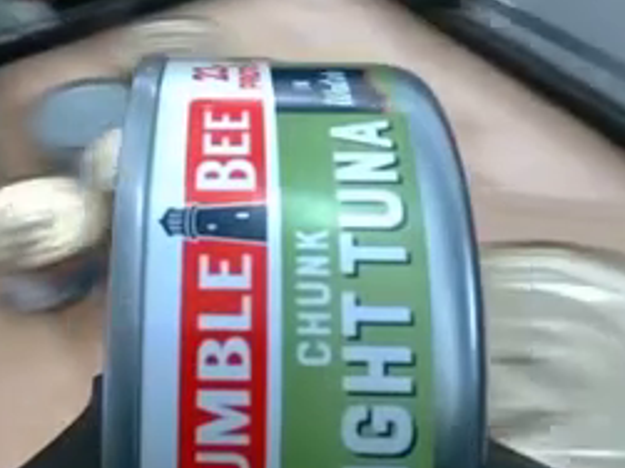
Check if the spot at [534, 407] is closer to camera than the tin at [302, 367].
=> no
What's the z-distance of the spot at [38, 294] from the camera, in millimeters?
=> approximately 462 mm
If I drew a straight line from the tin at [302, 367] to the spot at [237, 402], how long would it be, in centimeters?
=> approximately 0.7 cm
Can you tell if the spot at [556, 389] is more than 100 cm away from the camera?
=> no
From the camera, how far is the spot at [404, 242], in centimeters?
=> approximately 8.1 cm
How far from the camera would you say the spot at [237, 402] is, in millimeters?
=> approximately 73 mm
